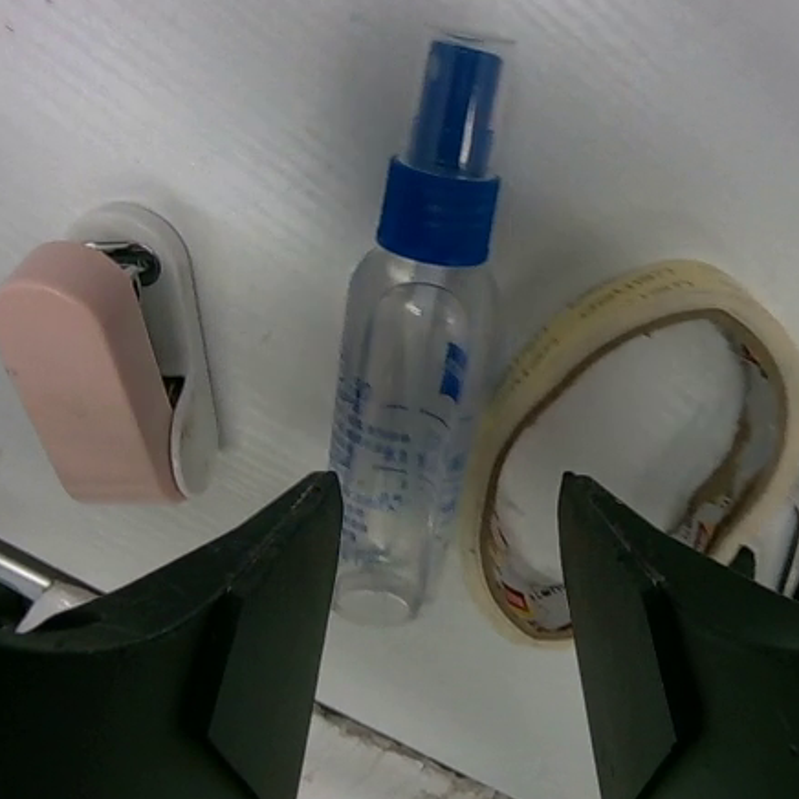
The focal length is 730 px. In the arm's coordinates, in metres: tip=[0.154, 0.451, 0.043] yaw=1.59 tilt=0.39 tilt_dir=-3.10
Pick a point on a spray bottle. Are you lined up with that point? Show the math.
Spray bottle: pixel (407, 446)
Spot straight below the gripper: (447, 453)
Error right in the picture ≈ -0.008 m
Error up in the picture ≈ 0.004 m
Picture right, in the arm's axes = (cos(yaw), sin(yaw)) = (cos(1.59), sin(1.59)) = (-0.019, 1.000)
Picture up, in the arm's axes = (-sin(yaw), cos(yaw)) = (-1.000, -0.019)
Move = error right · picture right + error up · picture up = -0.008 · (-0.019, 1.000) + 0.004 · (-1.000, -0.019) = (-0.004, -0.008) m
Goal = tip + move = (0.154, 0.451) + (-0.004, -0.008) = (0.150, 0.443) m
Length of the move = √((-0.004)² + (-0.008)²) = 0.009 m
Lined up (within 0.02 m)? 0.009 < 0.02, so yes
